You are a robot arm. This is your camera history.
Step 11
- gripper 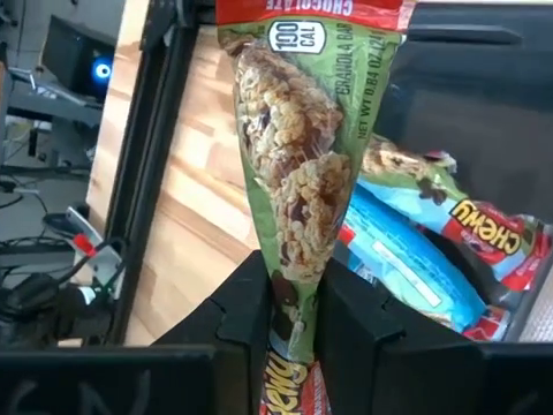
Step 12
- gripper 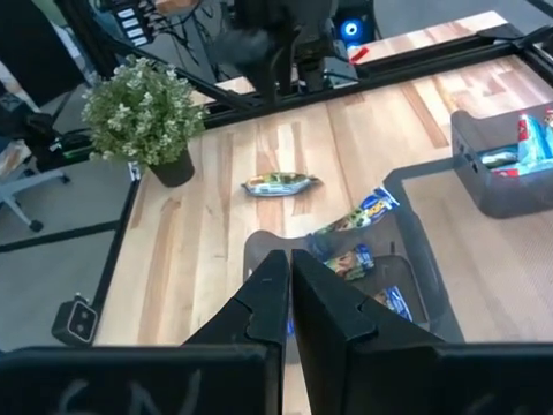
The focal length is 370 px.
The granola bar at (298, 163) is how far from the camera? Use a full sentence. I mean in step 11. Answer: The granola bar at (298, 163) lies at roughly 3.1 in from the camera.
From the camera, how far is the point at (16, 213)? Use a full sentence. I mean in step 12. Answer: The distance between the lens and the point at (16, 213) is 80.7 in.
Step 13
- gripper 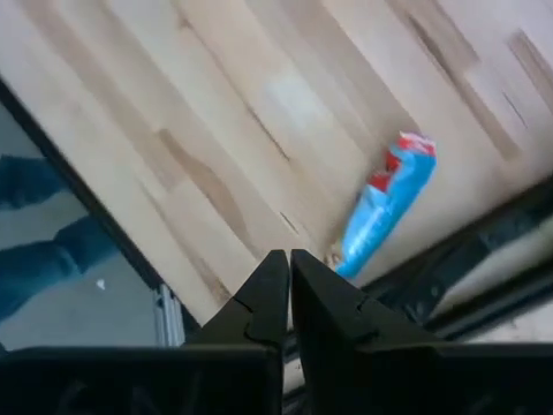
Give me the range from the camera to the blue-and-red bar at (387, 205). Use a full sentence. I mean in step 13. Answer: The distance from the camera to the blue-and-red bar at (387, 205) is 11.2 in.
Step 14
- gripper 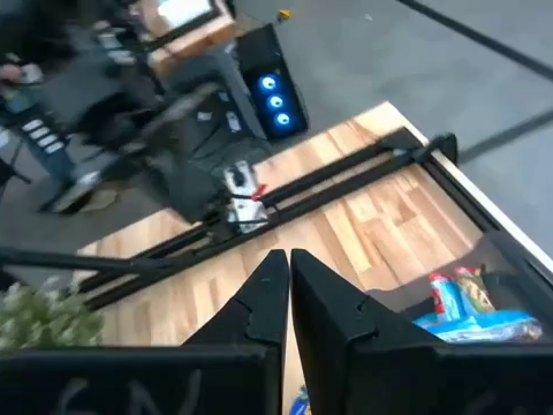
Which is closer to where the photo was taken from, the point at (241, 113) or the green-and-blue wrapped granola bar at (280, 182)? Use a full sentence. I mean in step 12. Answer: In the depth comparison of the point at (241, 113) and the green-and-blue wrapped granola bar at (280, 182), the closer one is the green-and-blue wrapped granola bar at (280, 182).
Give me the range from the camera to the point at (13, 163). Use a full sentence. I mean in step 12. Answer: The point at (13, 163) is at a depth of 94.2 in.
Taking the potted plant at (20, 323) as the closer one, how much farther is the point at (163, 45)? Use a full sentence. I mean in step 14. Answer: How much farther the point at (163, 45) is than the potted plant at (20, 323) from the camera: 39.7 in.
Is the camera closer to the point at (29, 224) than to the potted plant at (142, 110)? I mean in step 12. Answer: Nope
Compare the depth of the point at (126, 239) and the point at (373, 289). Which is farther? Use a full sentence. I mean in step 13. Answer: As for the point at (126, 239) and the point at (373, 289), the farther away is the point at (126, 239).
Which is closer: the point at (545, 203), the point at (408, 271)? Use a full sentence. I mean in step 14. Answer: From the camera's viewpoint, the closer of the point at (545, 203) and the point at (408, 271) is the point at (408, 271).
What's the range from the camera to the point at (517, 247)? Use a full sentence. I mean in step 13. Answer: From where the picture was taken, the point at (517, 247) is about 11.3 in away.
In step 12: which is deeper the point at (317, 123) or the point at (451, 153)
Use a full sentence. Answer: As for the point at (317, 123) and the point at (451, 153), the farther away is the point at (317, 123).
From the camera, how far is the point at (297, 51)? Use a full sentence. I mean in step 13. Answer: Seen from the camera, the point at (297, 51) lies at a depth of 11.4 in.
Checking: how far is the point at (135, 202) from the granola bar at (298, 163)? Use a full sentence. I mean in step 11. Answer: The segment joining the point at (135, 202) and the granola bar at (298, 163) has a length of 15.7 in.
